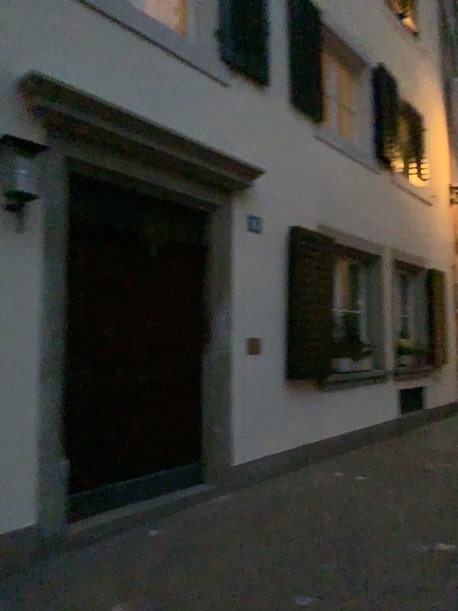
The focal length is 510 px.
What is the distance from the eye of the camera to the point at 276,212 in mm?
4738

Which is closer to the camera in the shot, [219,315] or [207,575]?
[207,575]

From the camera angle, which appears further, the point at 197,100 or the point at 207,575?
the point at 197,100

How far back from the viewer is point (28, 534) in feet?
9.50

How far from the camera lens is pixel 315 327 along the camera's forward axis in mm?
4879

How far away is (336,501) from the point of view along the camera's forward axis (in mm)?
4055

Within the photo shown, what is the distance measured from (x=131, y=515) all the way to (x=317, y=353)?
7.42 ft

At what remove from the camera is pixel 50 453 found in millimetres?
3039

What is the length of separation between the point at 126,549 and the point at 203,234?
8.04 ft

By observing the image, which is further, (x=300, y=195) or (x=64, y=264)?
(x=300, y=195)

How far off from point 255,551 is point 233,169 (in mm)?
2894

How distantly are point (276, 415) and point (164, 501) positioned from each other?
139 centimetres

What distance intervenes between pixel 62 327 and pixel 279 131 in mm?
2890

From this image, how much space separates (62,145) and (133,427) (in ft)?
6.64

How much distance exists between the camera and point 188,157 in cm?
387

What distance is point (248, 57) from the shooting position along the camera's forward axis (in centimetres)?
459

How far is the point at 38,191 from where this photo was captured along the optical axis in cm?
304

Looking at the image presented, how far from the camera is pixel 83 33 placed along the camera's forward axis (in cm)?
332

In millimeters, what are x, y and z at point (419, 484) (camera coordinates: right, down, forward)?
(1716, 1660, 4547)

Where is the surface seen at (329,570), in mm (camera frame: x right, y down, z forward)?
(581, 1560, 2920)

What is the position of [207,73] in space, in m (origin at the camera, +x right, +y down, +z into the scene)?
(-0.17, -1.88, 4.25)

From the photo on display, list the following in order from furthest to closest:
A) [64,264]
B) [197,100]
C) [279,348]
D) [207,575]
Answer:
[279,348]
[197,100]
[64,264]
[207,575]

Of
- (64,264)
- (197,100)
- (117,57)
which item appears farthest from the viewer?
(197,100)
